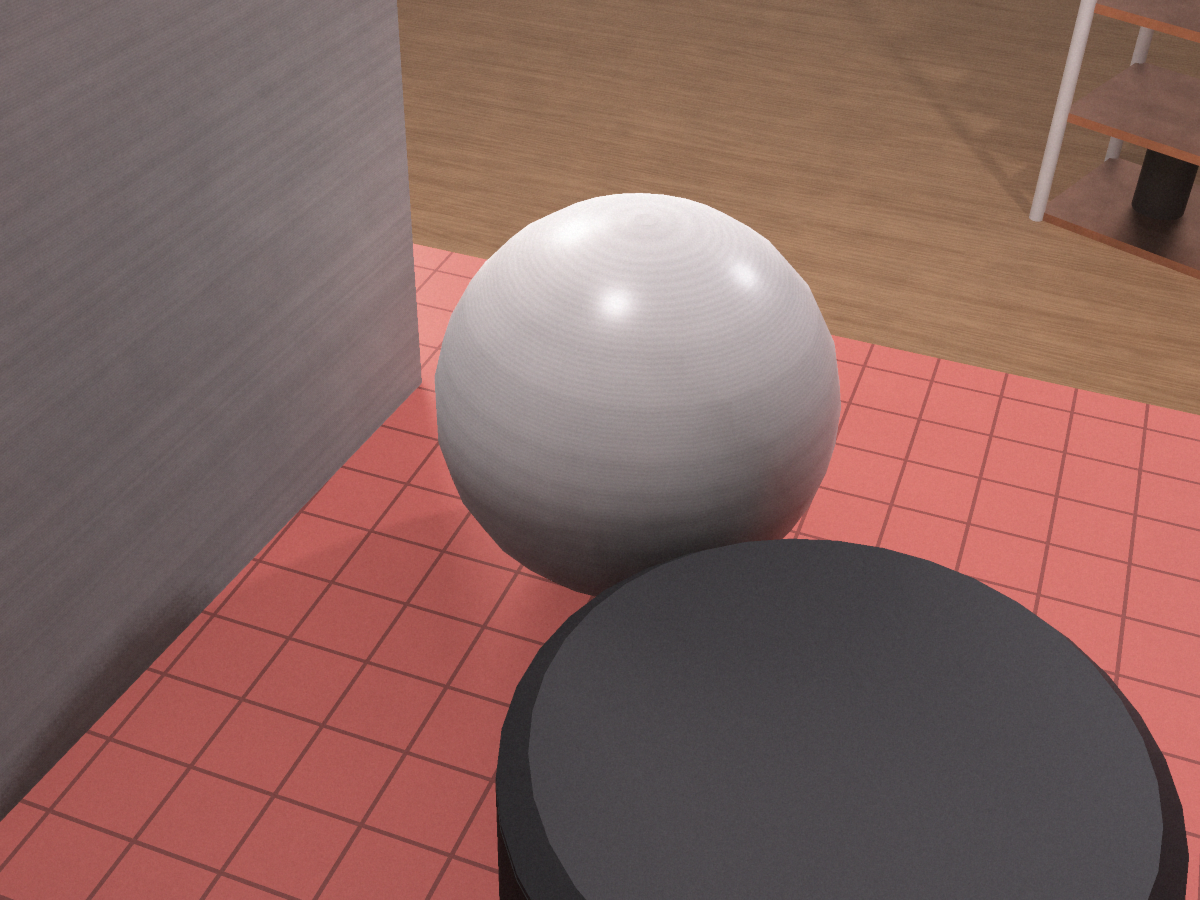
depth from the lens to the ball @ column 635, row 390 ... 20.0 centimetres
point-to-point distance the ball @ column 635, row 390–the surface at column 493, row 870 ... 7.1 centimetres
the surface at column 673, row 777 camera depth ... 17.0 centimetres
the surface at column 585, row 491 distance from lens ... 20.5 centimetres
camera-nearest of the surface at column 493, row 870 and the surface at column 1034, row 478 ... The surface at column 493, row 870
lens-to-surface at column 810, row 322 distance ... 21.6 centimetres
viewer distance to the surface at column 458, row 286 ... 32.3 centimetres
